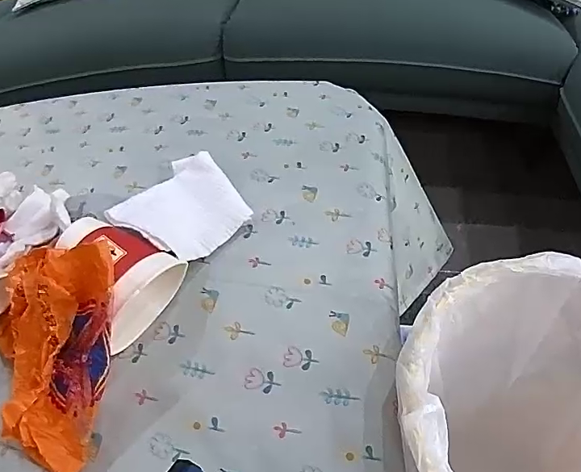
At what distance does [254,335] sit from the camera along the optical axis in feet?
1.114

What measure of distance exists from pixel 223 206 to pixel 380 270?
14.0 cm

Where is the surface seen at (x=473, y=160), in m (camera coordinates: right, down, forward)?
(0.443, -0.199, 1.182)

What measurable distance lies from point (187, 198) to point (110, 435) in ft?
0.663

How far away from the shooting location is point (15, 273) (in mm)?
352

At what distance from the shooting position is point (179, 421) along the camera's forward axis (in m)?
0.297

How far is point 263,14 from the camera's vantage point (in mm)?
918

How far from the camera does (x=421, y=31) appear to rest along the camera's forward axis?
0.887 m

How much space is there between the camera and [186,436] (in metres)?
0.290

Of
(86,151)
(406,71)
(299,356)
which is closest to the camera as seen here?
(299,356)

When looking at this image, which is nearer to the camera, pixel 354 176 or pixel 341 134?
pixel 354 176

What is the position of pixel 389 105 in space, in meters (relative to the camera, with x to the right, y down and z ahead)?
(0.197, -0.281, 1.028)

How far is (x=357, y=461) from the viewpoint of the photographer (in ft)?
0.889

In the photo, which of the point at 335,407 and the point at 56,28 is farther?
the point at 56,28

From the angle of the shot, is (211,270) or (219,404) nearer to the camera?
(219,404)

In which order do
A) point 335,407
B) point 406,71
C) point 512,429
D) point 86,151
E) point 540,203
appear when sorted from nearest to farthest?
point 335,407, point 512,429, point 86,151, point 406,71, point 540,203

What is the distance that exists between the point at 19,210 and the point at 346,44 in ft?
2.225

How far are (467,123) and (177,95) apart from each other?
0.936 metres

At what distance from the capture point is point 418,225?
1.999 ft

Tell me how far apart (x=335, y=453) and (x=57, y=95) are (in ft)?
3.252

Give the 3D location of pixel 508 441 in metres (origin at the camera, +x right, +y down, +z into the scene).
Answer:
(0.213, 0.203, 0.433)

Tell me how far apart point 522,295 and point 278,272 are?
0.614ft

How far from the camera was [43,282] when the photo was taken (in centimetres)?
30.0
